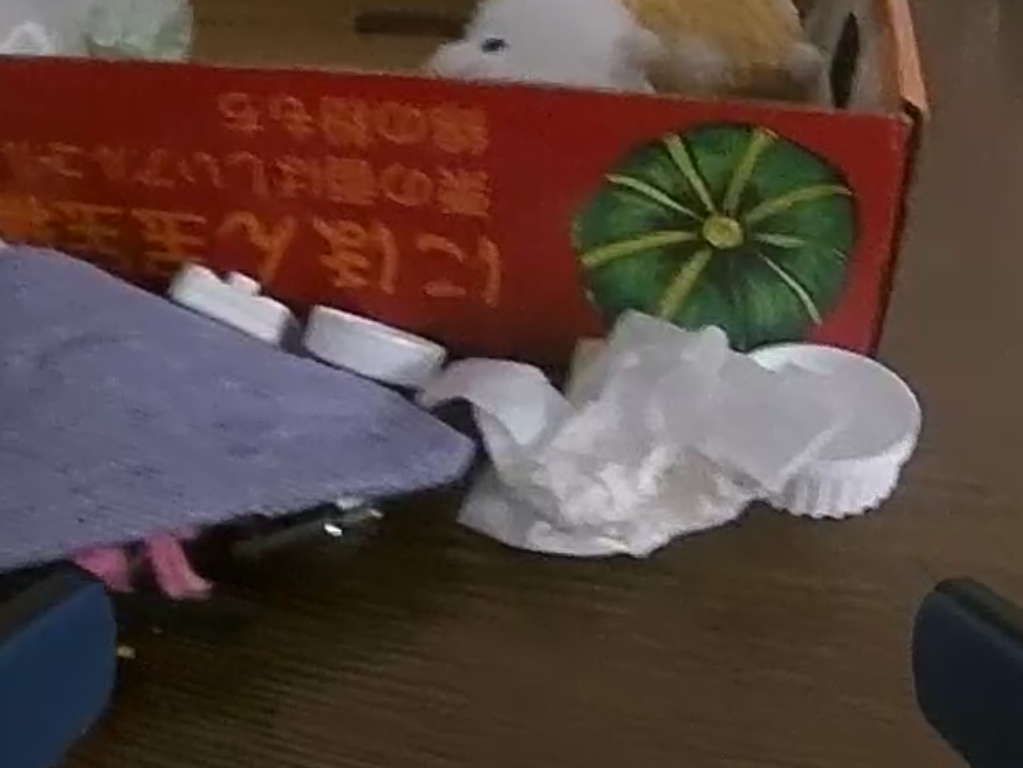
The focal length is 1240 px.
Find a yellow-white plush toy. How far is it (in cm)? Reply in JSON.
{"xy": [583, 7], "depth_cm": 36.3}
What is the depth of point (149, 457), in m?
0.21
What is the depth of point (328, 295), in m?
0.29
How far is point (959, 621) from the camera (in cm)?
11.9
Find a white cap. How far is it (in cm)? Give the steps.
Pixel: (225, 298)
Edges: (178, 274), (291, 324)
Size in the image = √((291 − 178)² + (324 − 274)²) = 124 px
Physical size ≈ 2.8 cm
Distance = focal length × physical size ÷ size in the image = 1240 × 2.8 ÷ 124 = 28.0 cm
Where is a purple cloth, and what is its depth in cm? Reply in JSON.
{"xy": [60, 411], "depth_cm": 22.2}
